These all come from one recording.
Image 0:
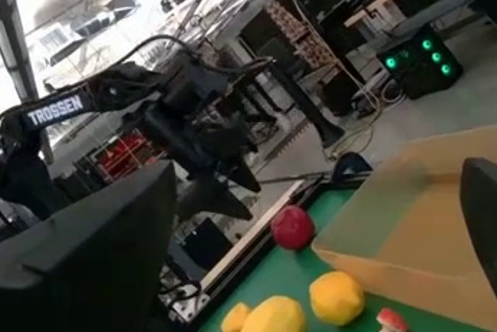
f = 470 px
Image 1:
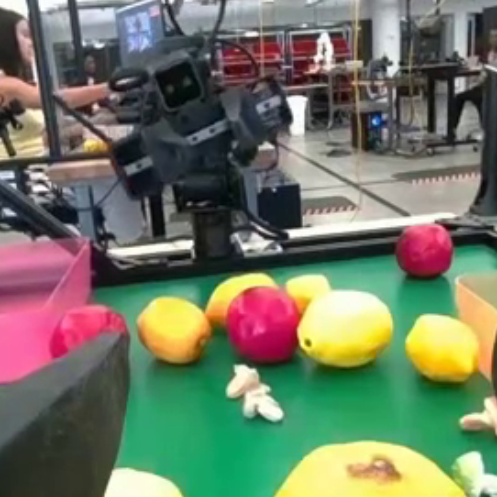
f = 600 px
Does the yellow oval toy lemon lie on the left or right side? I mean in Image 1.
Right.
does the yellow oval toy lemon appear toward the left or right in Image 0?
Right.
